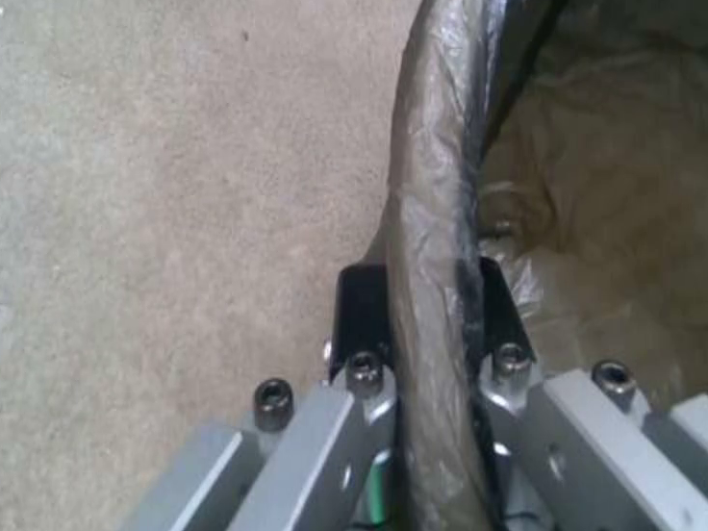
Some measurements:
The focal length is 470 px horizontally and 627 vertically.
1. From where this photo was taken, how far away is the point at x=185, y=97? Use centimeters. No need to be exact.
31 cm
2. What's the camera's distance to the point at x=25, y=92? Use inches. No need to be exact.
11 in
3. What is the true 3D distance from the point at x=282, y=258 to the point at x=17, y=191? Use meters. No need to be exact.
0.15 m
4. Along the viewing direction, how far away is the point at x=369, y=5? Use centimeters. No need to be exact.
39 cm
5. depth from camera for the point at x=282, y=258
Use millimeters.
302 mm
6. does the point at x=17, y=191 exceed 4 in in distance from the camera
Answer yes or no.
yes
